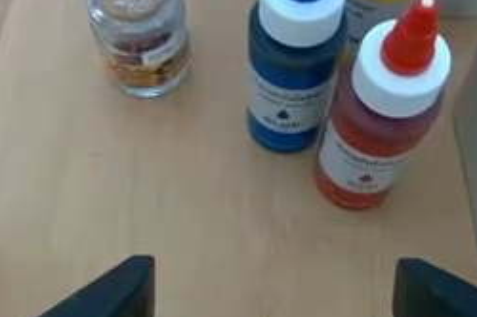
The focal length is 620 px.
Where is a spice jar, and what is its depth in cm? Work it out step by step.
Pixel: (134, 18)
Edge pixels: (91, 30), (186, 21)
Apparent span = √((186 − 91)² + (30 − 21)²) = 95 px
Real span ≈ 3.9 cm
Distance = focal length × real span ÷ apparent span = 620 × 3.9 ÷ 95 = 25.5 cm
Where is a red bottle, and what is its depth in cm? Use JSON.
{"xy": [378, 113], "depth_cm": 19.3}
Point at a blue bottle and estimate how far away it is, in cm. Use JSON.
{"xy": [290, 46], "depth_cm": 20.3}
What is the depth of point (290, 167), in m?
0.275
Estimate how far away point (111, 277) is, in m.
0.095
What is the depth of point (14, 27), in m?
0.306
